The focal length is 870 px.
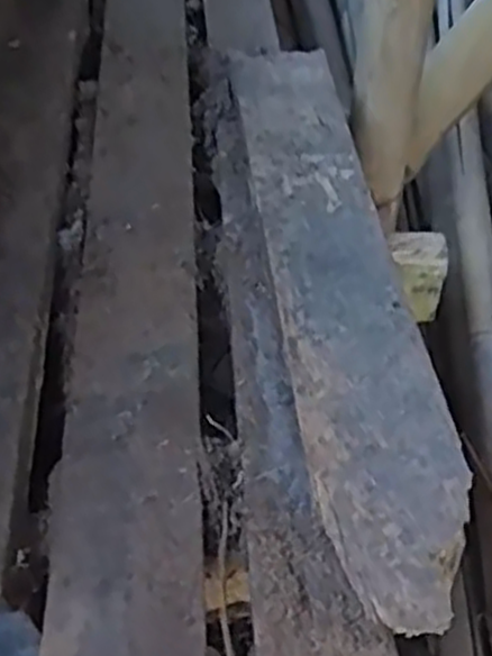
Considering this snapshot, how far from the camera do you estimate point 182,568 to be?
44.3cm

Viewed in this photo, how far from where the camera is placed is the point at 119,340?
0.559 m

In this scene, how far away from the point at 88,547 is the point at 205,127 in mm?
423

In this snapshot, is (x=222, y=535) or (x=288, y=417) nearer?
(x=222, y=535)

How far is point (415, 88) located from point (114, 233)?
345 mm

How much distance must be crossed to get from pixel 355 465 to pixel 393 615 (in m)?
0.090

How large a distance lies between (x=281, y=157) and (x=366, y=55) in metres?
0.168

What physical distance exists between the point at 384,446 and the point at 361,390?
0.042m

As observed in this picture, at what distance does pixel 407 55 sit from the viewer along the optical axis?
0.789 m

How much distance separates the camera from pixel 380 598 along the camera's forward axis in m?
0.409

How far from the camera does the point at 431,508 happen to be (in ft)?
1.456

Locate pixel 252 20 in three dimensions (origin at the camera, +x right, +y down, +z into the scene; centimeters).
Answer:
(0.7, -29.7, 86.0)

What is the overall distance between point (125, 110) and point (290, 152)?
15.8cm

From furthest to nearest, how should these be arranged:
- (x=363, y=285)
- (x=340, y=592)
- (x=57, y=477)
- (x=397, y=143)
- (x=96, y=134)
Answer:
(x=397, y=143) → (x=96, y=134) → (x=363, y=285) → (x=57, y=477) → (x=340, y=592)

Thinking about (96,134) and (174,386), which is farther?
(96,134)

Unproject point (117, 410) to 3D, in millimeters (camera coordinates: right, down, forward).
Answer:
(-75, 49, 519)

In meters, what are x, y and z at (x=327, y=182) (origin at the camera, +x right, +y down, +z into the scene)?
(0.061, -0.109, 0.657)

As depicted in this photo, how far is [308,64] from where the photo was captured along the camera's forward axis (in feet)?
2.535

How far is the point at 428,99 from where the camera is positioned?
0.833m

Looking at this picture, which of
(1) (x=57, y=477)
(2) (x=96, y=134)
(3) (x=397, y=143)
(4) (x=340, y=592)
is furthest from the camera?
(3) (x=397, y=143)

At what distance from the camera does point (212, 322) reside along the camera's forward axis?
590 mm

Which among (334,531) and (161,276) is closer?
(334,531)

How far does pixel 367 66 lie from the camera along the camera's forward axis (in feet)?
2.580
